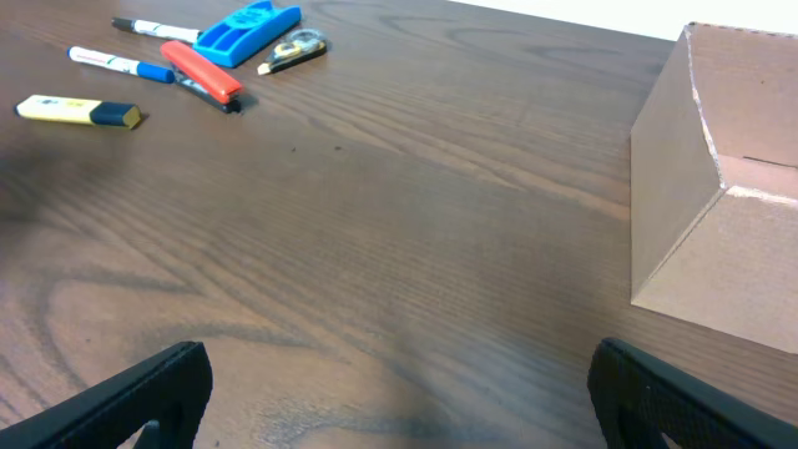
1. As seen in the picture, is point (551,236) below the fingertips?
No.
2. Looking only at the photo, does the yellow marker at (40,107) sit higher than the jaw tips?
Yes.
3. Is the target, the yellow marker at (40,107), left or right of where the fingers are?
Left.
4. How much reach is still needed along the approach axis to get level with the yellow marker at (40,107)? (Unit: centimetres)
It's 30.1 centimetres.
